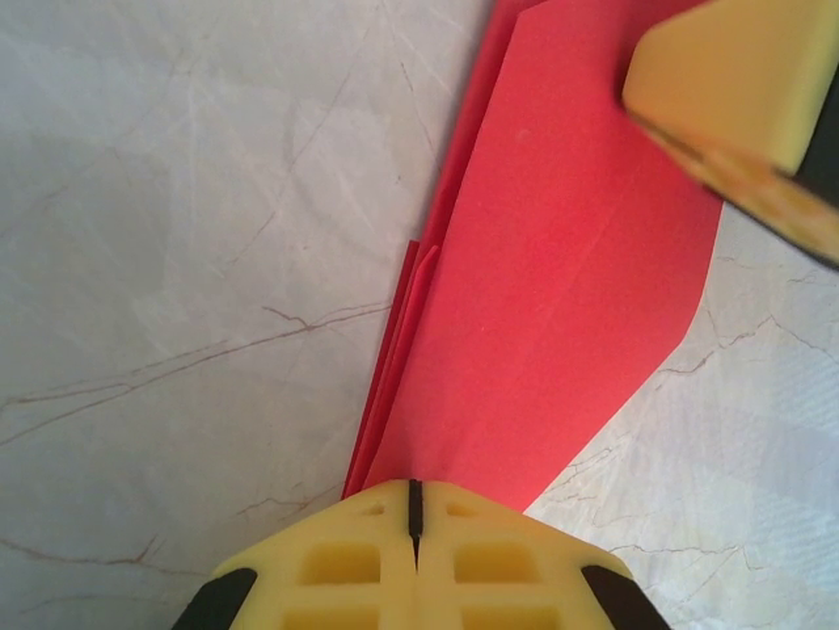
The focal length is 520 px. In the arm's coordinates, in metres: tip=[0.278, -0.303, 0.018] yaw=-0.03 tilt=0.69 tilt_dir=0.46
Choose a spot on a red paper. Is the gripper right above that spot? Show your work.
Red paper: at (569, 278)
Spot straight below the gripper: (405, 504)
Gap right in the image ≈ 0.040 m
Gap up in the image ≈ 0.040 m
Image right, in the arm's axes = (cos(yaw), sin(yaw)) = (cos(-0.03), sin(-0.03)) = (1.000, -0.030)
Image up, in the arm's axes = (-sin(yaw), cos(yaw)) = (0.030, 1.000)
Move = gap right × image right + gap up × image up = 0.040 × (1.000, -0.030) + 0.040 × (0.030, 1.000) = (0.041, 0.039) m
Target = tip + move = (0.278, -0.303) + (0.041, 0.039) = (0.319, -0.264) m
Distance to move = √(0.041² + 0.039²) = 0.057 m
Lined up (within 0.02 m)? 0.057 ≥ 0.02, so no
